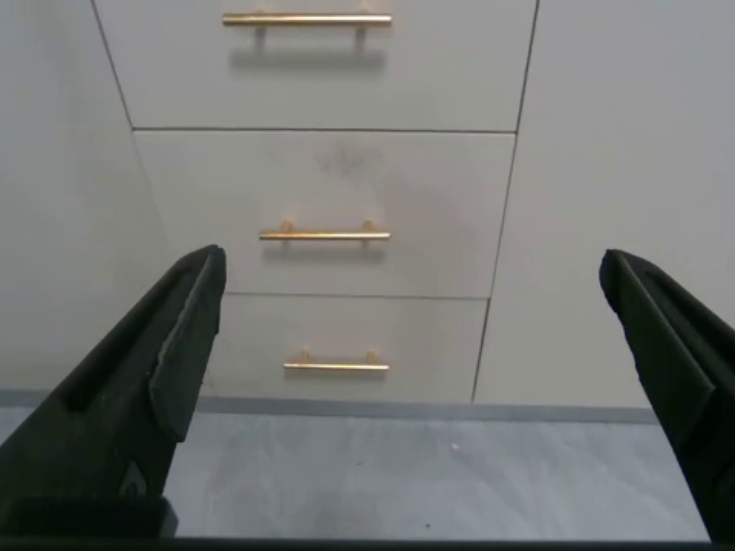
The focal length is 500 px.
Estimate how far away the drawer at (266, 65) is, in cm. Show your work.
Actual span ~ 40.3 cm
Endpoints: (115, 65), (524, 65)
Span in the image = 524 - 115 = 409 px
Distance from the camera = focal length * actual span / span in the image = 500 * 40.3 / 409 = 49.3 cm
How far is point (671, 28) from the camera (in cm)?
45.2
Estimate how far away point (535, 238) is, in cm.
59.0
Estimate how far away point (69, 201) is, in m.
0.60
